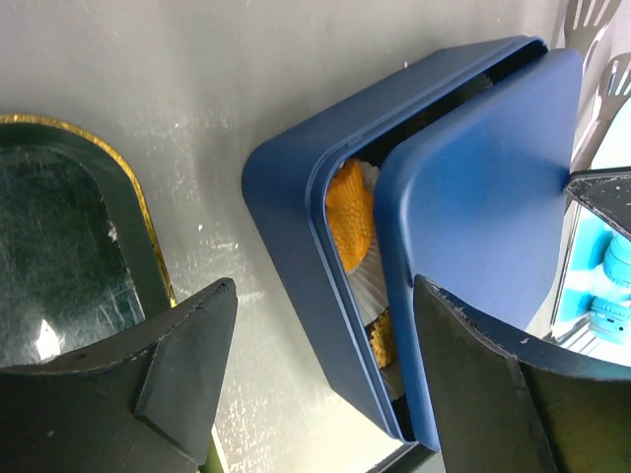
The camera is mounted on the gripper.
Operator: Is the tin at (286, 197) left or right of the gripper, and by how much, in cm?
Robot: From here, 1.5 centimetres to the left.
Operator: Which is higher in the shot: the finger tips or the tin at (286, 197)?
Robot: In the shot, the tin at (286, 197) appears higher than the finger tips.
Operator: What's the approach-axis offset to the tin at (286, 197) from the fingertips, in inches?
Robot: 1.1 inches.
